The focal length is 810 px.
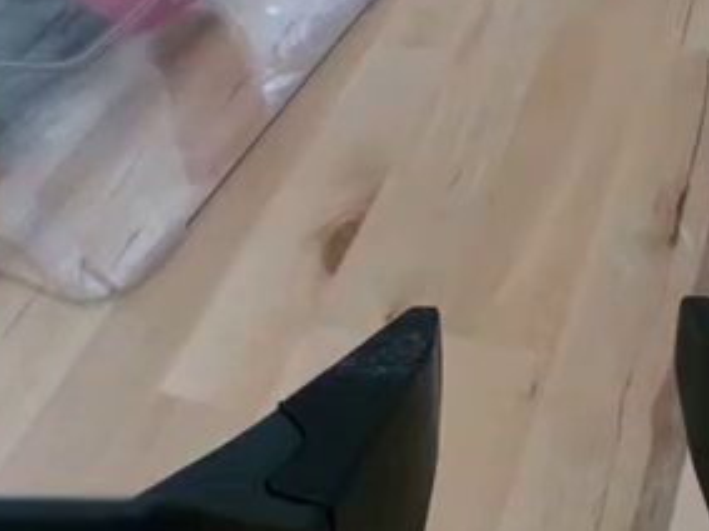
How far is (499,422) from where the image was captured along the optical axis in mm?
235

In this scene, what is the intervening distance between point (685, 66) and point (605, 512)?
17.4 cm

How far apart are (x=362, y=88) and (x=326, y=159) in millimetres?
42

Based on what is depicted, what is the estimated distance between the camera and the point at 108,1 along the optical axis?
16.27 inches

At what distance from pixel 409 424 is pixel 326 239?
227 millimetres

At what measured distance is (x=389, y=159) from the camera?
12.69 inches

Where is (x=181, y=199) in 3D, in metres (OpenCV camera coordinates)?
(-0.070, -0.028, 0.354)

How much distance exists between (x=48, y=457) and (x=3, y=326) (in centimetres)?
7.5

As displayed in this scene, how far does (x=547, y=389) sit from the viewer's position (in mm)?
235

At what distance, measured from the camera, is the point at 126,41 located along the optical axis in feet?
1.407

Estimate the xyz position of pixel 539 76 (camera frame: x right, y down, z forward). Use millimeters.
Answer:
(75, -76, 317)

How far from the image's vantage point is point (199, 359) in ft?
0.971

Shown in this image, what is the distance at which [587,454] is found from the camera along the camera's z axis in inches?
8.58

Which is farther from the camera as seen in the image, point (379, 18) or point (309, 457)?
point (379, 18)

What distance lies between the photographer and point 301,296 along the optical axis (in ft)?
0.970

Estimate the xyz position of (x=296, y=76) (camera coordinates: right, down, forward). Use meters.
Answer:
(-0.025, -0.087, 0.378)

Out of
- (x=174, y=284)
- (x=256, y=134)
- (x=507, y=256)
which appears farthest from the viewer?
(x=256, y=134)

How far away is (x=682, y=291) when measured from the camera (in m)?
0.235

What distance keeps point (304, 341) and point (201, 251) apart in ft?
0.234

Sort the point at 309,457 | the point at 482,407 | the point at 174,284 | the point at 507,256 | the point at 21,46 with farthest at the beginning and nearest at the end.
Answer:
1. the point at 21,46
2. the point at 174,284
3. the point at 507,256
4. the point at 482,407
5. the point at 309,457

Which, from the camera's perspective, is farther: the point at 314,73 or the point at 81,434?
the point at 314,73

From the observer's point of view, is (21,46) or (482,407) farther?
(21,46)

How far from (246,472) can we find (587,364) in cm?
18.6
